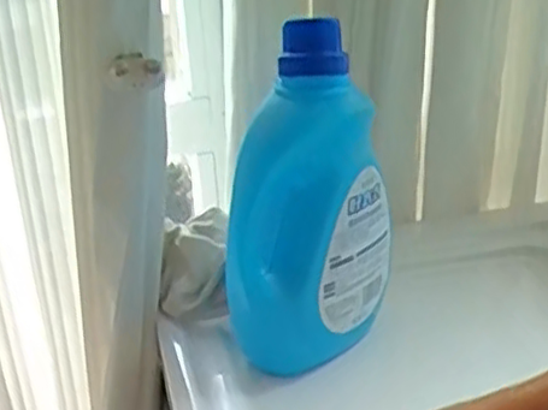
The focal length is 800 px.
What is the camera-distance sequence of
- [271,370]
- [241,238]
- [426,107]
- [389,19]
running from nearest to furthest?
[241,238] < [271,370] < [389,19] < [426,107]

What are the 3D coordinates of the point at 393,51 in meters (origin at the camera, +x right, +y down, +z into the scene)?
(0.123, -0.159, 0.824)

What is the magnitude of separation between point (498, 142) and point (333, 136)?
362 millimetres

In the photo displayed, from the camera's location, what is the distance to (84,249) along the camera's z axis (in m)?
0.743

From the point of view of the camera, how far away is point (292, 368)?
70.2cm

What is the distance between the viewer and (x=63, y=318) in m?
0.831

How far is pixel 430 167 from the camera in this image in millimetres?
934

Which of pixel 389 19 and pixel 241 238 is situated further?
pixel 389 19

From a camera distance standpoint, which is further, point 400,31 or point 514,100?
point 514,100

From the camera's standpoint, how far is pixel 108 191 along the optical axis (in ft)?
2.223

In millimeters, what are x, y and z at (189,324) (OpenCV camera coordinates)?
(-80, 113, 766)

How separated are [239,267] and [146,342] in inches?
7.65

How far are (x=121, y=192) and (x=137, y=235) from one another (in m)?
0.048

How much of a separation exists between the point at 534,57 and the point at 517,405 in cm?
72.5

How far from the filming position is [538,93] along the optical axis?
0.907 metres

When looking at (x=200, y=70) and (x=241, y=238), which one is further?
(x=200, y=70)

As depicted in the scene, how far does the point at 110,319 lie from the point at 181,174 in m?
0.255

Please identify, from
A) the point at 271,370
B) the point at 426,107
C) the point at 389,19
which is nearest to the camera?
the point at 271,370

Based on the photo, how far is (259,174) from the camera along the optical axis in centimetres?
61.5

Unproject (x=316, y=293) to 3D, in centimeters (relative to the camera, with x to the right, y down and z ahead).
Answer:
(3.5, 7.4, 66.9)

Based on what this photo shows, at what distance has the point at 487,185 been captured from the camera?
3.166ft

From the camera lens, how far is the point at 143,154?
68.0cm

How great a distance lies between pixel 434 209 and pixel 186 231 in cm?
33.6
